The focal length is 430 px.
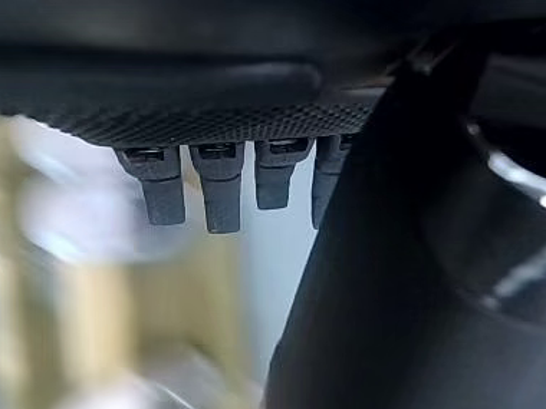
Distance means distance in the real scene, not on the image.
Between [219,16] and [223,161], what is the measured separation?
0.261 feet

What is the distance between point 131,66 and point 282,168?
0.087 metres

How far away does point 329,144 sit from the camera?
121mm

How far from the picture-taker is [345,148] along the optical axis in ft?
0.393

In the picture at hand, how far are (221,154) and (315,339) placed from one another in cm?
6.4

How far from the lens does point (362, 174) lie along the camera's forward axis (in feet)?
0.220

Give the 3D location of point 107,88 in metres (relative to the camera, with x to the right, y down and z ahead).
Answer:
(-0.025, -0.018, 0.064)

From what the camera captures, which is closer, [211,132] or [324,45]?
[324,45]

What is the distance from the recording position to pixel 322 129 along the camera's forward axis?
0.087 m

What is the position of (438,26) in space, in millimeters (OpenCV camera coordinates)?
(21, -23, 56)

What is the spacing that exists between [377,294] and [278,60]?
36mm

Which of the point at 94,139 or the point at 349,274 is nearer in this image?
the point at 349,274

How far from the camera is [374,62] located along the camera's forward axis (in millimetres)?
61

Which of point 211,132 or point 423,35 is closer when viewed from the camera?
point 423,35

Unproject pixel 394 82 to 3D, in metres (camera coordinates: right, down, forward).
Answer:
(0.017, -0.018, 0.064)

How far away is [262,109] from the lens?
75mm

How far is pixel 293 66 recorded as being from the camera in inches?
2.40

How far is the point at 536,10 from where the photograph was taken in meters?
0.054

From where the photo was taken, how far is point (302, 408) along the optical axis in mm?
81

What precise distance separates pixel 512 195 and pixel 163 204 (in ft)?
0.395

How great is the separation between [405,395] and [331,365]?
1.3 centimetres
